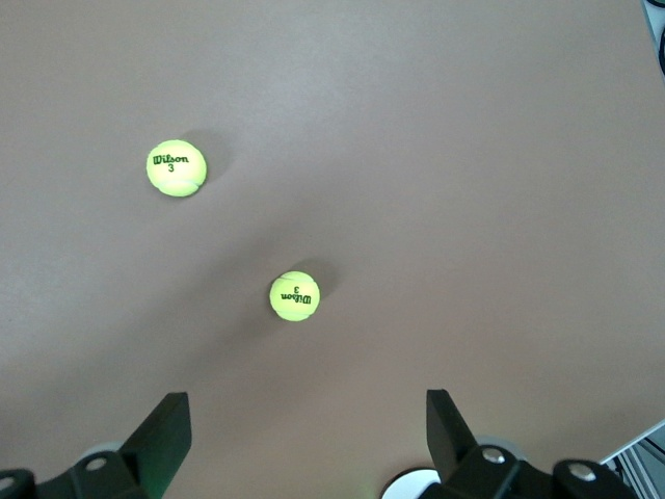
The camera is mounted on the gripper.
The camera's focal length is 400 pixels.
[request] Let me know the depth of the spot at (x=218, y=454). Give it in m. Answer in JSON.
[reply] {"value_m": 0.645}
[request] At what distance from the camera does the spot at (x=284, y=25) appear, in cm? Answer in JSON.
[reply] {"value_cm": 50.8}
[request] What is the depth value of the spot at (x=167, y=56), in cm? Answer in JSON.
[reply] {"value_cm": 49.6}
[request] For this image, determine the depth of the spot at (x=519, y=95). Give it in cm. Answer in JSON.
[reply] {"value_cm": 58.0}
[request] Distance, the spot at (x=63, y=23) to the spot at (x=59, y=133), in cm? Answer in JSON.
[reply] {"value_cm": 12.7}
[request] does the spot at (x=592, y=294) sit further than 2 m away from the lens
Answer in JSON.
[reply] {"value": false}
